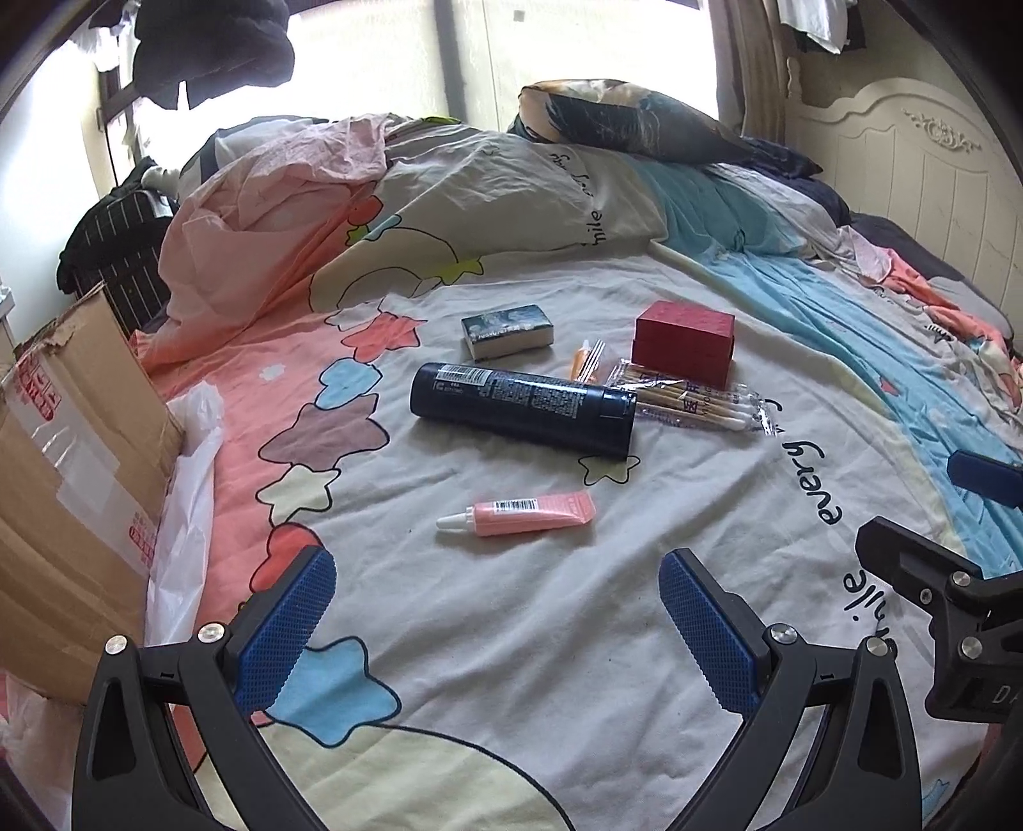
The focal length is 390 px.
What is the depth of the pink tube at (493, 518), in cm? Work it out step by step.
Real span ≈ 7.8 cm
Edges: (436, 525), (595, 506)
Apparent span = √((595 - 436)² + (525 - 506)²) = 160 px
Depth = focal length · real span / apparent span = 390 · 7.8 / 160 = 19.0 cm
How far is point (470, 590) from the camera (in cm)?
16.6
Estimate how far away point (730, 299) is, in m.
0.348
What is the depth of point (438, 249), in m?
0.421
